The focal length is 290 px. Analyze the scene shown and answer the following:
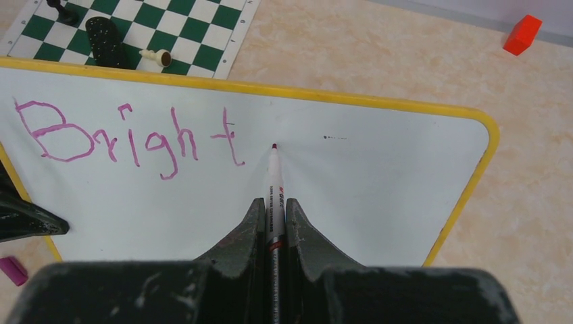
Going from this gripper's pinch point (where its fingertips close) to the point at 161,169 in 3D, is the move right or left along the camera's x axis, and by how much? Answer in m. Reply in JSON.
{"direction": "left", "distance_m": 0.089}

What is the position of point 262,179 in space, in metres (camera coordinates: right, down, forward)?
(-0.018, 0.012, 0.218)

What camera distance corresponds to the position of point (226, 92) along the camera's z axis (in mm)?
183

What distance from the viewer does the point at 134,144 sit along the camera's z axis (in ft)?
0.676

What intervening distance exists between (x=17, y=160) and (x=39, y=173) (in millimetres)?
17

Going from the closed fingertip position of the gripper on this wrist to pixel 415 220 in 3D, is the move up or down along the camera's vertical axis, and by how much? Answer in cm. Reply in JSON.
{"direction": "down", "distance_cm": 2.3}

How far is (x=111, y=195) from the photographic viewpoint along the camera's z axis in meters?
0.233

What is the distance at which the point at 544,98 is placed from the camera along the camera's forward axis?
0.424 meters

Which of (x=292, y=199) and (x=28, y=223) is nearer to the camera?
(x=292, y=199)

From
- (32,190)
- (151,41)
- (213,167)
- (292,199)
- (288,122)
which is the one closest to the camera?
(292,199)

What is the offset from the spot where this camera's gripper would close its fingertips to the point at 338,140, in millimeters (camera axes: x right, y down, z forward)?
(39, -36, 49)

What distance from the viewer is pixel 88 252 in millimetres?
272

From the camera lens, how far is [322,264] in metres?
0.070

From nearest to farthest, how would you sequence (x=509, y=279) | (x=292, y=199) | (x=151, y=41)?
(x=292, y=199) → (x=509, y=279) → (x=151, y=41)

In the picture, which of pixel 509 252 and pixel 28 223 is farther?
pixel 509 252

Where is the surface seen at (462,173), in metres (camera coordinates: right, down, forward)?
(0.122, 0.006, 0.202)

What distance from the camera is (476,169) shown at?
200mm

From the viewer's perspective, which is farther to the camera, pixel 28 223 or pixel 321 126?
pixel 28 223

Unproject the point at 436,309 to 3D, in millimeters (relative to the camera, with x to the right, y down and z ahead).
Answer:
(16, 15, 31)

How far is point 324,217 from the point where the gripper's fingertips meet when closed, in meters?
0.092

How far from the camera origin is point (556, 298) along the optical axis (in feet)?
1.189

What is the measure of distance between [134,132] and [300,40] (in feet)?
1.032

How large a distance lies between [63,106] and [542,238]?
53.7 cm

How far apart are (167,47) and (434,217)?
0.419 m

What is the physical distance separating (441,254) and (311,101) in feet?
1.002

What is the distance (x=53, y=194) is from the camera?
9.29 inches

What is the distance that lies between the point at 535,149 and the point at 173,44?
54.4 cm
